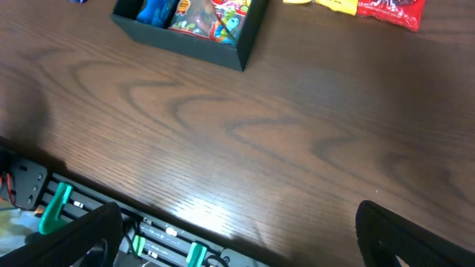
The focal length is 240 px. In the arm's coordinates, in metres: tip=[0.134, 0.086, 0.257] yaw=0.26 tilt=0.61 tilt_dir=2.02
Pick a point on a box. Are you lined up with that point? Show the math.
Box: pixel (230, 56)
Spot straight below the gripper: (259, 187)
Gap right in the picture ≈ -0.038 m
Gap up in the picture ≈ 0.184 m
Picture right, in the arm's axes = (cos(yaw), sin(yaw)) = (cos(0.26), sin(0.26)) = (0.966, 0.257)
Picture up, in the arm's axes = (-sin(yaw), cos(yaw)) = (-0.257, 0.966)
Move = gap right · picture right + gap up · picture up = -0.038 · (0.966, 0.257) + 0.184 · (-0.257, 0.966) = (-0.084, 0.168) m
Goal = tip + move = (0.134, 0.086) + (-0.084, 0.168) = (0.050, 0.254) m
Distance to move = √((-0.084)² + 0.168²) = 0.188 m
Lined up (within 0.02 m)? 0.188 ≥ 0.02, so no
